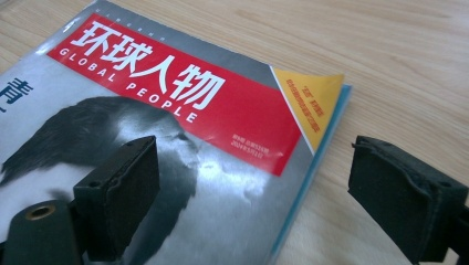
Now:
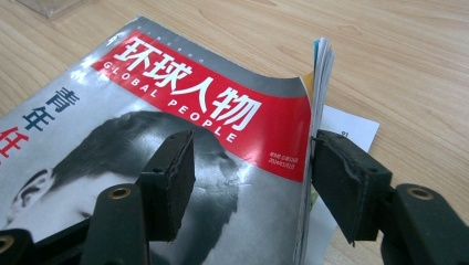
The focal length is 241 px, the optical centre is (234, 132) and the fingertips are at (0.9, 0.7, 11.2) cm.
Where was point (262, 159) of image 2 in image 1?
[224, 141]
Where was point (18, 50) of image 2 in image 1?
out of view
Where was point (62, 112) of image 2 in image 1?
[14, 103]
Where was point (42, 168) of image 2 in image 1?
out of view
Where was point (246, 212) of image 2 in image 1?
[205, 196]
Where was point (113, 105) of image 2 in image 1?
[68, 93]
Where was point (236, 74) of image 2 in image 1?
[198, 49]
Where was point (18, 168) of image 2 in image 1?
out of view
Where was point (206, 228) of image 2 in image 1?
[161, 216]
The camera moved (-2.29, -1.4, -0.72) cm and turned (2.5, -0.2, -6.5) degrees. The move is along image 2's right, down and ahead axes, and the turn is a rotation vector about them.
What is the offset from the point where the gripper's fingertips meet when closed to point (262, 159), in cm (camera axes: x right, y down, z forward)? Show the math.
In image 1: (224, 141)
Lens distortion: small
Without the rotation = (224, 141) rotated by (-2.5, 0.2, 6.5) degrees = (223, 150)
Disparity in x = 223 - 262 = -39 px
Pixels from centre = 223 - 234 = -11 px
Depth = (focal length · move right - pixels from centre · move ahead) / disparity = (241 · (-2.29) - (-11) · (-0.72)) / (-39) = (-551.89 - 7.92) / (-39) = -559.81 / (-39) = 14.4 cm
Right of the camera = (x - centre x) · depth / focal length = (262 - 234) · 14.4 / 241 = 1.7 cm
Down from the camera = (y - centre y) · depth / focal length = (159 - 132) · 14.4 / 241 = 1.6 cm
From the fingertips = (right, down, depth) - fingertips = (1.7, 1.6, 14.4) - (0.9, 0.7, 11.2) = (0.8, 0.9, 3.2) cm
Between the fingers? no
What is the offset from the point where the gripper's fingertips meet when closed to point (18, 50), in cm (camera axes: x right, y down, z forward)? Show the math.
In image 1: out of view, so can't triangulate
Depth by eye ≈ 20.9 cm
Right of the camera ≈ -18.9 cm
Down from the camera ≈ -7.2 cm
From the fingertips = (right, down, depth) - fingertips = (-18.9, -7.2, 20.9) - (0.9, 0.7, 11.2) = (-19.8, -7.9, 9.7) cm
Between the fingers? no
